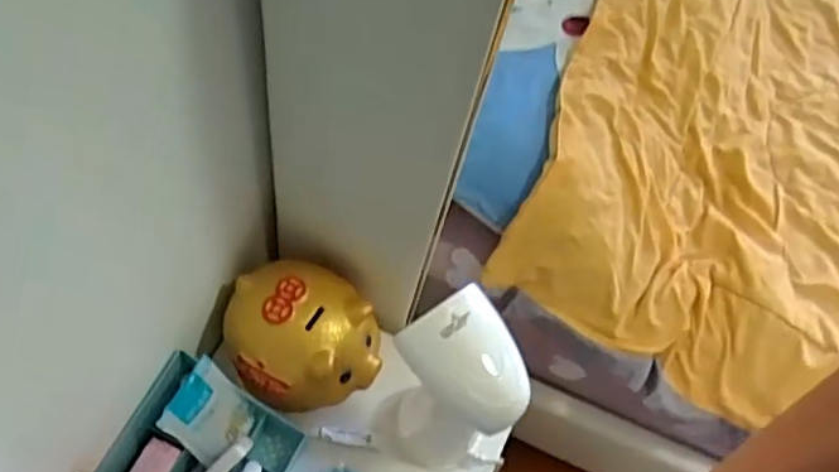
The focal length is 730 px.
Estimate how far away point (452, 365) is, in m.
0.772
